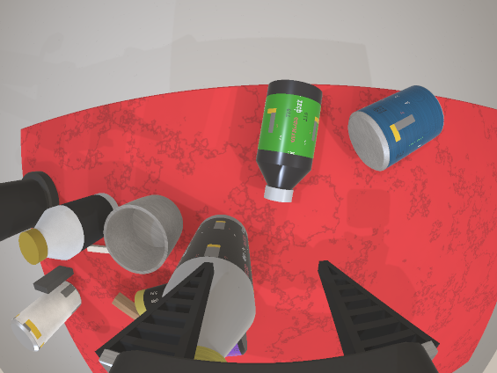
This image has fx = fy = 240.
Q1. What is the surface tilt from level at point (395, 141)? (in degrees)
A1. approximately 10 degrees

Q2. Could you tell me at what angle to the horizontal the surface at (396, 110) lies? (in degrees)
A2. approximately 36 degrees

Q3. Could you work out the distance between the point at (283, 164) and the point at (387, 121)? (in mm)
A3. approximately 117 millimeters

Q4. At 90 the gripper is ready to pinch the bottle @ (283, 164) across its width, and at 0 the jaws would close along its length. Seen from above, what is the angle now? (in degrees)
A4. approximately 80 degrees

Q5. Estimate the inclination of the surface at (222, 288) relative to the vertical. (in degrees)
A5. approximately 26 degrees

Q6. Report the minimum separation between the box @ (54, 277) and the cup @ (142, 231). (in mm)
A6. approximately 148 millimeters

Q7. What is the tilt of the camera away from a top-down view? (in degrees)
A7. approximately 8 degrees

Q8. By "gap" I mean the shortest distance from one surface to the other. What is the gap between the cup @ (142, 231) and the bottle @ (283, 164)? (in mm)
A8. approximately 100 millimeters

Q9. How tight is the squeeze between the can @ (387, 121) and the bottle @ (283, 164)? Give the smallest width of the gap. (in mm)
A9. approximately 39 millimeters

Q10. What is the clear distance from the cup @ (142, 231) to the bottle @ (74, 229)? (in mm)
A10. approximately 17 millimeters

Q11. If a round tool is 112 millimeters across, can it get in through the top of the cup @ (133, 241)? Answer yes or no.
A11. no

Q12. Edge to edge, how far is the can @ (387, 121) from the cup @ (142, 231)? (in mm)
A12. approximately 226 millimeters

